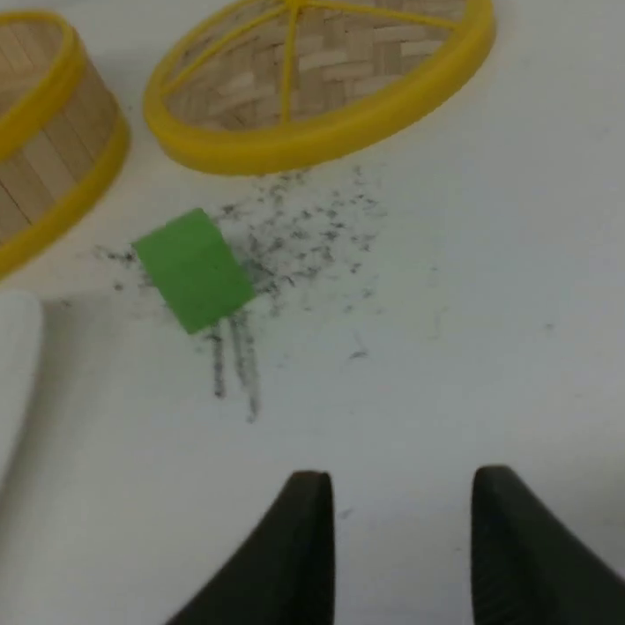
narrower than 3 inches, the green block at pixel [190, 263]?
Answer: yes
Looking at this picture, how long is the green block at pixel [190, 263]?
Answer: 1.9 inches
